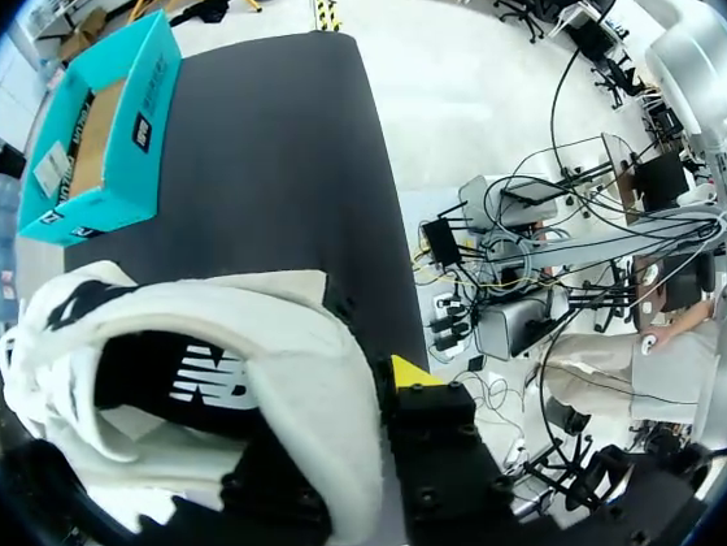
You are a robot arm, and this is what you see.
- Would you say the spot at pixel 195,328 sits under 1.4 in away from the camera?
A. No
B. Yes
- A
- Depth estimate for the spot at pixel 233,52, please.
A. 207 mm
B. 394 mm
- B
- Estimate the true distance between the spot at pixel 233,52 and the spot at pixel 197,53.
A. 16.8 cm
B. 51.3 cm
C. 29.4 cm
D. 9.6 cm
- D
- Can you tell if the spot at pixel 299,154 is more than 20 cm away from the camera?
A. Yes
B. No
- A
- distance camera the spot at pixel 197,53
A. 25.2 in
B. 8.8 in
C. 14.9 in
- C
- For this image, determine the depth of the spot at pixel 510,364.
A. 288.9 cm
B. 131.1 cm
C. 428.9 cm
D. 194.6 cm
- B
